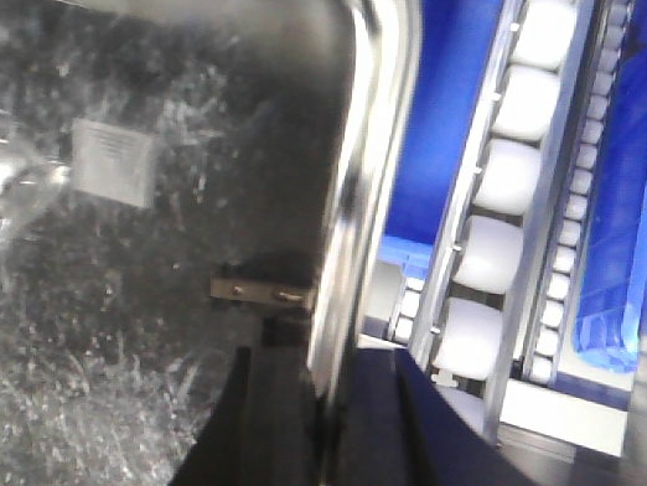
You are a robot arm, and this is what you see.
Length of the straight line joining the surface at [192, 407] and the surface at [27, 55]? Answer: 114 mm.
quick check: the surface at [564, 82] or the surface at [351, 258] closer to cam? Answer: The surface at [351, 258].
Determine the distance from the surface at [96, 295] to the surface at [544, 136]. Answer: 198 mm.
Depth reading at the surface at [337, 273]? Answer: 127 mm.
how much further is the surface at [544, 136] than the surface at [96, 295] from the cam Answer: 90 mm.
